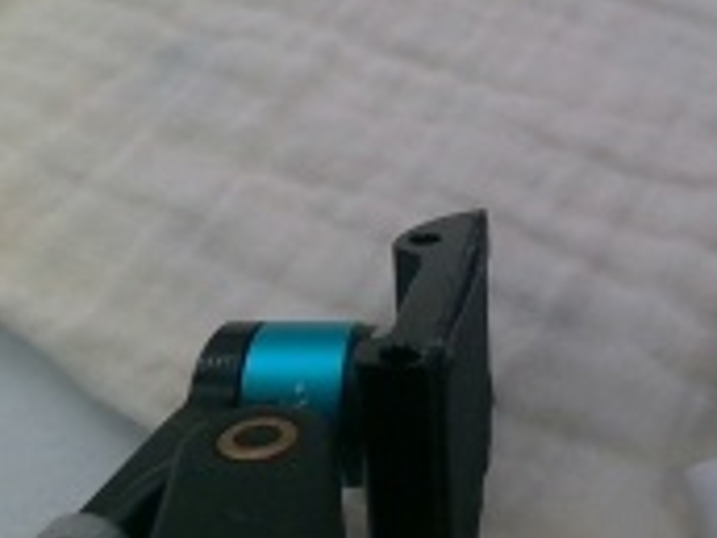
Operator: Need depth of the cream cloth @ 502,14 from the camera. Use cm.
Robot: 13.9
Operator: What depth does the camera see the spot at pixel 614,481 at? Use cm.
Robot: 10.3
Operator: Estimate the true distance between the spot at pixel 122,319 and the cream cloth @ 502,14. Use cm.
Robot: 7.0
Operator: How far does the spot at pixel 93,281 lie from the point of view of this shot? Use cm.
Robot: 12.4
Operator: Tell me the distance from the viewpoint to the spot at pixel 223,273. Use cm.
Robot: 12.2
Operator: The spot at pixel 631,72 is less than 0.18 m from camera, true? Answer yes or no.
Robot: Yes.
